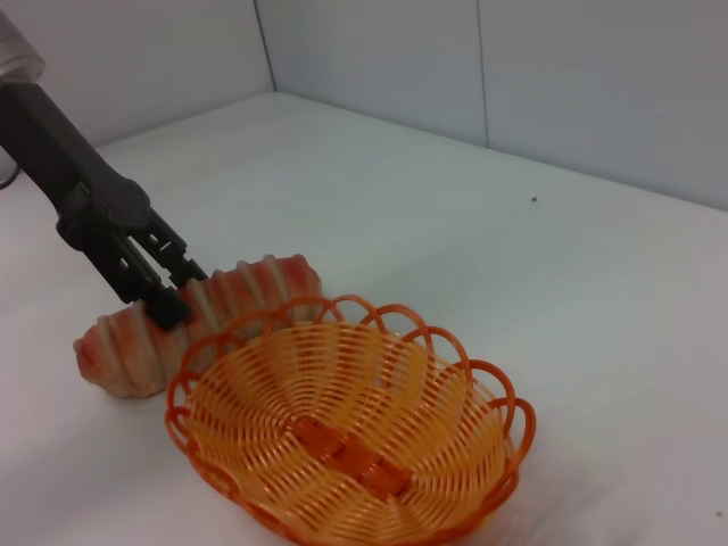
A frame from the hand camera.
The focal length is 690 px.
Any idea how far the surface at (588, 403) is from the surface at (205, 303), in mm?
Roughly 216 millimeters.
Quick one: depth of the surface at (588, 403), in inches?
13.0 inches, roughly.
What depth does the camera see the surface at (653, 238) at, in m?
Roughly 0.452 meters.
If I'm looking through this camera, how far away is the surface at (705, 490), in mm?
Estimated at 276 millimeters.
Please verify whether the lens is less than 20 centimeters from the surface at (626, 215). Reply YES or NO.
NO
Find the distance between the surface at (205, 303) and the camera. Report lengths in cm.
About 40.0 centimeters.
